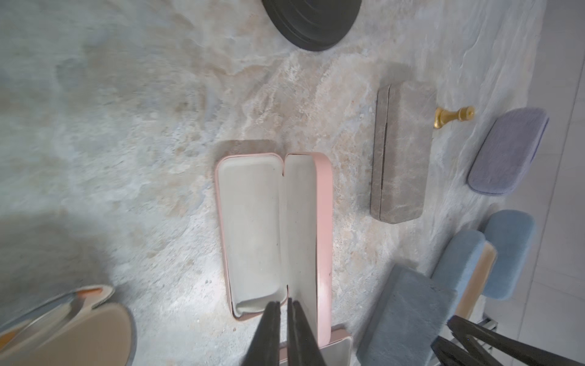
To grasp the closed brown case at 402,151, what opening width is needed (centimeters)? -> Best guess: 7.3 centimeters.
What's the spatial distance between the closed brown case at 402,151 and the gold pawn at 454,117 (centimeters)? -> It's about 11.9 centimeters.
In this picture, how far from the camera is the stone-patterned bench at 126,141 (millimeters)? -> Roughly 161 millimeters.
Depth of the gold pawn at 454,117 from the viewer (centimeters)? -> 28.5 centimeters, roughly.
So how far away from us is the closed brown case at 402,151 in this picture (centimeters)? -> The closed brown case at 402,151 sits about 24.2 centimeters away.
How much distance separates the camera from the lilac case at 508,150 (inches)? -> Its depth is about 13.1 inches.
